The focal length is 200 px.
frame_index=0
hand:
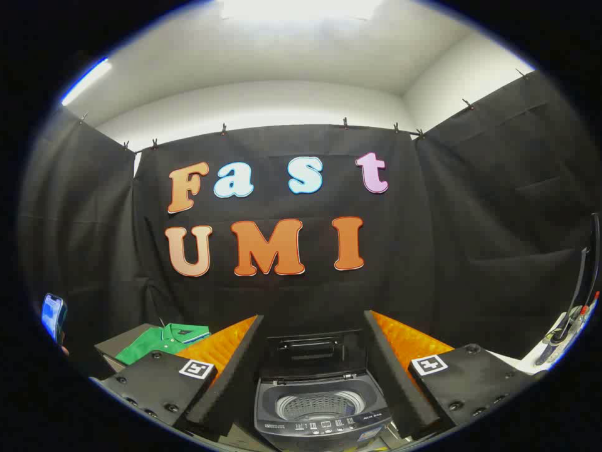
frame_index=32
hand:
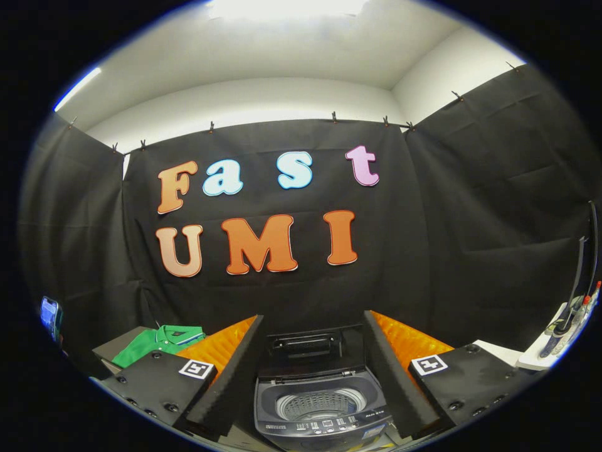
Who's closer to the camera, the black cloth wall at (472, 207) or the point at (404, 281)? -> black cloth wall at (472, 207)
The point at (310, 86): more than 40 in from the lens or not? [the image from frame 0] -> Yes.
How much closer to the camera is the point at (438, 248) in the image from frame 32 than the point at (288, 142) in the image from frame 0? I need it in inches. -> 8.4
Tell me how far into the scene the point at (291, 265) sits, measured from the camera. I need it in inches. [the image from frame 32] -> 40.3
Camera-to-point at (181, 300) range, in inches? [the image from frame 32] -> 38.4
